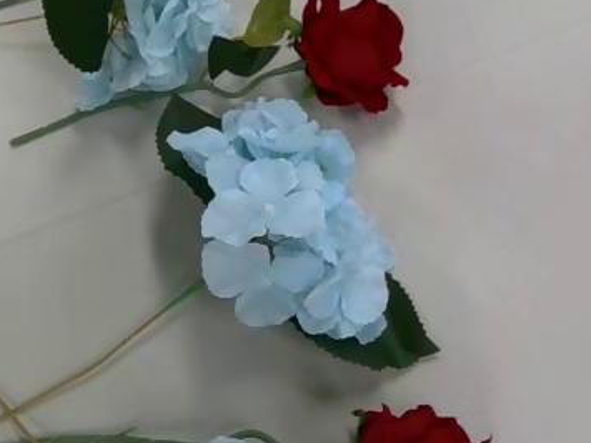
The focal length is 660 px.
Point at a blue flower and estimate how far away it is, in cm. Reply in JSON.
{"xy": [283, 212], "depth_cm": 34.8}
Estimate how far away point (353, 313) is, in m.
0.363
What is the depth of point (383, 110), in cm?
47.1
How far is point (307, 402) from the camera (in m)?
0.387
